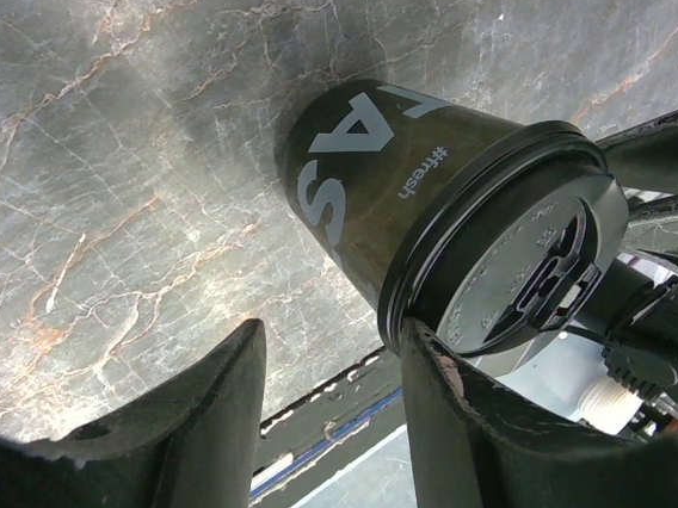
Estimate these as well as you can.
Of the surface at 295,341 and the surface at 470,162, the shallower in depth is the surface at 470,162.
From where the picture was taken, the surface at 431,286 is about 13.7 centimeters away.
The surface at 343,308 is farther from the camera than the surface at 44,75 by 14.9 centimeters.
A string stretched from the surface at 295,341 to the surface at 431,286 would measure 16.1 centimeters.
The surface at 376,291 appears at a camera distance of 15.4 centimeters.
